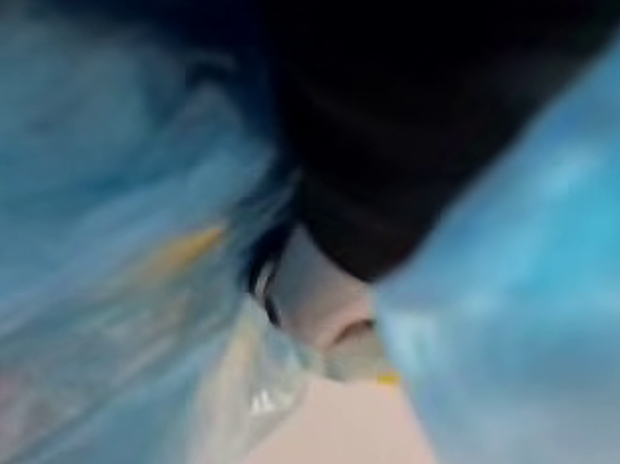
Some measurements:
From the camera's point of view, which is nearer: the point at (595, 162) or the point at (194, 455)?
point at (595, 162)
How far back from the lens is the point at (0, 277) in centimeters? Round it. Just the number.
7
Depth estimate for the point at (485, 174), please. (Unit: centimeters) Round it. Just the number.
7
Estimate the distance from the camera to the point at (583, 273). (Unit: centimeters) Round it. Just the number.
9
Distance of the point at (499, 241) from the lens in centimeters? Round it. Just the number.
8
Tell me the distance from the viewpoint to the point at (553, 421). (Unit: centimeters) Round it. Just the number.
10
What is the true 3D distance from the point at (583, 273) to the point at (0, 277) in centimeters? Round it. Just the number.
7
